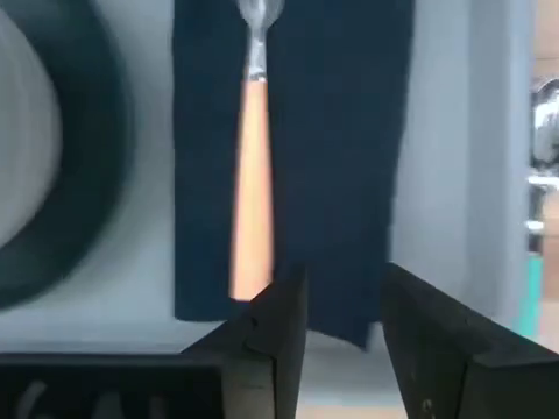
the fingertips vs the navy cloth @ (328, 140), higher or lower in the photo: lower
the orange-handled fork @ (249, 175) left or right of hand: left
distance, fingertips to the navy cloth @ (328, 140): 0.097 m
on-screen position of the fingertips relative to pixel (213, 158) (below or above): below
